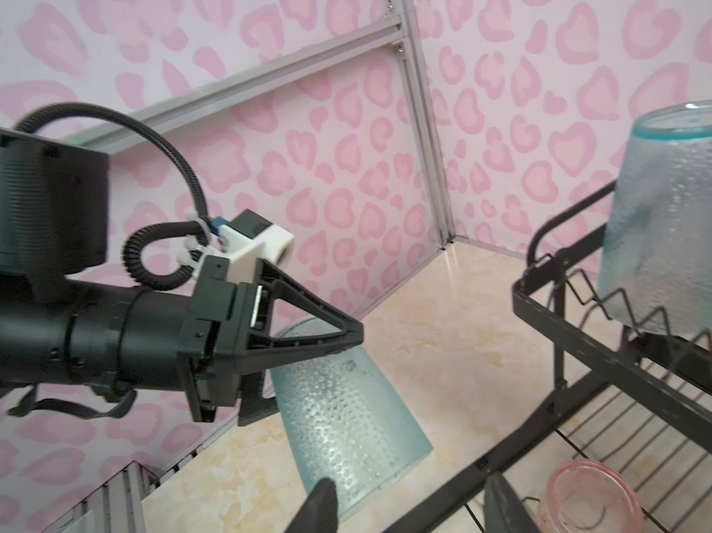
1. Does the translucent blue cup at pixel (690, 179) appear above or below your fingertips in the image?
Above
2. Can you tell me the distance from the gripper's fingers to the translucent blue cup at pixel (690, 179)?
Roughly 20.4 centimeters
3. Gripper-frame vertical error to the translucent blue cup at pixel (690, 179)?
Up: 6.3 centimeters
